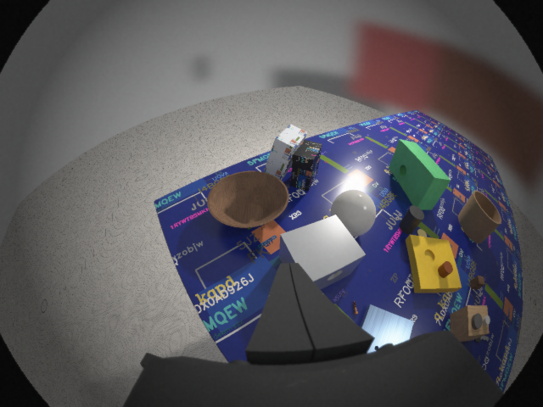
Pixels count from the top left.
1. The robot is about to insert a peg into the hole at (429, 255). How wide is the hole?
2.4 centimetres
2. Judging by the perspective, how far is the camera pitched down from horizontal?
45 degrees
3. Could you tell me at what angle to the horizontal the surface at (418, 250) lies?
1 degree
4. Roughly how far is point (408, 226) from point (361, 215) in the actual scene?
12.3 centimetres
